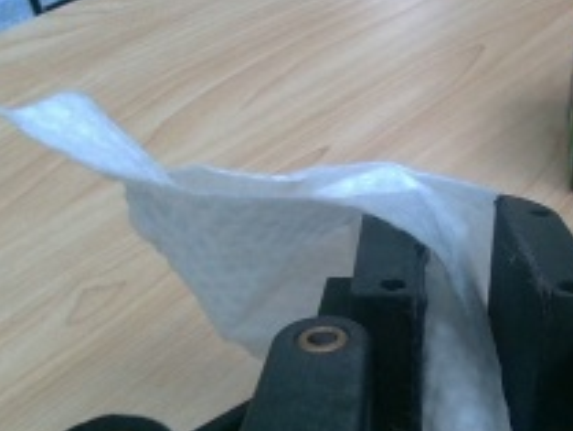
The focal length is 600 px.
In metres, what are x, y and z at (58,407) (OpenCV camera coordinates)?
(-0.066, 0.057, 0.190)

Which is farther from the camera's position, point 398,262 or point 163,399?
point 163,399

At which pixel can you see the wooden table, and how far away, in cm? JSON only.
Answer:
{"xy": [97, 78], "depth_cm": 30.1}

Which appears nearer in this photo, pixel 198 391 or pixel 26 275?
pixel 198 391

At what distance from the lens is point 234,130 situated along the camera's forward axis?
0.858 feet

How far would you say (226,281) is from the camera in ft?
0.424

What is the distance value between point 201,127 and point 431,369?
0.655 ft

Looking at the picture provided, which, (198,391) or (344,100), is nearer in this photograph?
(198,391)

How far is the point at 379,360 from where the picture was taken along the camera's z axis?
76 millimetres

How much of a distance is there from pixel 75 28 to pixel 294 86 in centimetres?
13.1

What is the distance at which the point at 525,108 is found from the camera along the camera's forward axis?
24.2 centimetres

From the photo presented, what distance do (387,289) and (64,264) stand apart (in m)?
0.176

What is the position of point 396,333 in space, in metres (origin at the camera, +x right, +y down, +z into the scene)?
(0.014, 0.015, 0.074)

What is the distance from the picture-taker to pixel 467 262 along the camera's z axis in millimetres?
88

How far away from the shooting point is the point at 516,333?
77 millimetres

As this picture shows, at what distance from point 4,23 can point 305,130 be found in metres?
1.559

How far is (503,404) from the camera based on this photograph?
8.0cm

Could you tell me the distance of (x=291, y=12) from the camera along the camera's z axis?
1.039ft
